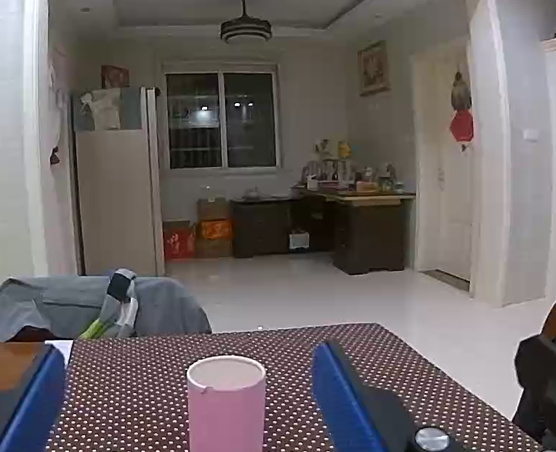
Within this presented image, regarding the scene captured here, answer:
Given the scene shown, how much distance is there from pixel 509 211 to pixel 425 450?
3.122 m

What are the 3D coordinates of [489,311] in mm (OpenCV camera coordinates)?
(1467, 556, 2780)

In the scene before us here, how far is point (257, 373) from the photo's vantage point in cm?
43.6

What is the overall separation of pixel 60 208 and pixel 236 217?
2.048 meters

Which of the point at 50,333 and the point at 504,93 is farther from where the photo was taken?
the point at 504,93

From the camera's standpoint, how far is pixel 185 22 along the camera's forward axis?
407.1cm

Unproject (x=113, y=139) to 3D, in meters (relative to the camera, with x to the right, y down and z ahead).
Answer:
(-1.321, -0.718, 3.411)

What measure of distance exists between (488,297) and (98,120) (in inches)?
129.74

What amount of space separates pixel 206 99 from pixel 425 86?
227.5 cm

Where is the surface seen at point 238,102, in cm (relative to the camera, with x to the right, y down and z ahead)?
(-39.4, -132.5, 468.8)

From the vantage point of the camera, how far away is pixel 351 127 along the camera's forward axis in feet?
15.863

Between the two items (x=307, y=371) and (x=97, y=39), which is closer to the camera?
(x=307, y=371)

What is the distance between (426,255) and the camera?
12.479 ft

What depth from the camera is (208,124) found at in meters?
4.646

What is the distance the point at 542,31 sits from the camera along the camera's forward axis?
272.0 cm

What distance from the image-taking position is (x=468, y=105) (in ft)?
10.682

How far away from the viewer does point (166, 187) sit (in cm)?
462.7

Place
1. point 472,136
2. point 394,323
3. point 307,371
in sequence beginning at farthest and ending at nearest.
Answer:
point 472,136
point 394,323
point 307,371

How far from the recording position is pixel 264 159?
4.816 meters

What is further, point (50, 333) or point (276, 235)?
point (276, 235)

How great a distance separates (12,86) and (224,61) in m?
2.950

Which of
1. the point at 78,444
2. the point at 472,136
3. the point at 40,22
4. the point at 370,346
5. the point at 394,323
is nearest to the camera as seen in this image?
the point at 78,444

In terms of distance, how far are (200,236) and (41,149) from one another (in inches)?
99.57
